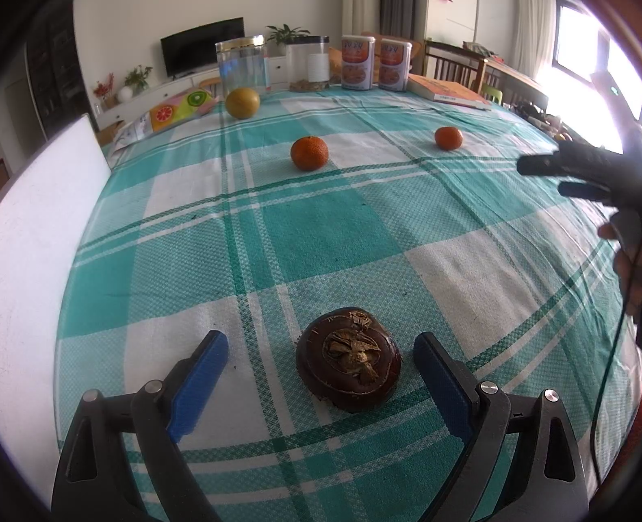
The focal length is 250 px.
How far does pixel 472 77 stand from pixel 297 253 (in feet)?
7.382

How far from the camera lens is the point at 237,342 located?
0.112 meters

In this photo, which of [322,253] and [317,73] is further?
[317,73]

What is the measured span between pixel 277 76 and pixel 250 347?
20.02 inches

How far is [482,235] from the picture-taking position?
158mm

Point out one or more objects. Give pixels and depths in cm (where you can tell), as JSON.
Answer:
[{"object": "fruit-printed pack", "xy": [176, 111], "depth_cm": 30.3}, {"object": "yellow-green fruit", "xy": [241, 103], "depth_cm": 27.8}, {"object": "dark brown mangosteen", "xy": [349, 359], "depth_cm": 8.8}, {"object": "white board", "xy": [42, 225]}]

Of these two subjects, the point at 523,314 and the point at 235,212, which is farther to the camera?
the point at 235,212

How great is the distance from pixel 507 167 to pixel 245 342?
1.121 feet

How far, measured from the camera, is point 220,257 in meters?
0.145

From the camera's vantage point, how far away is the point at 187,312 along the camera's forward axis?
0.121 metres

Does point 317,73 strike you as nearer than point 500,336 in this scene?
No

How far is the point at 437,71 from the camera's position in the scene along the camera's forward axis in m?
1.616

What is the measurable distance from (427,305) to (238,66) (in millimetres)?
446

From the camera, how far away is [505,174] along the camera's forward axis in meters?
0.226

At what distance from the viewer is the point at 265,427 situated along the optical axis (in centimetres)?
8.8

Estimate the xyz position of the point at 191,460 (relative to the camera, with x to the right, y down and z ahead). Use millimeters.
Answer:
(-58, 89, 74)

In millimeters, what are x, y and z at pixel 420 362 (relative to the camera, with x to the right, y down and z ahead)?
(45, 45, 99)

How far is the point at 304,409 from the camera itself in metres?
0.094
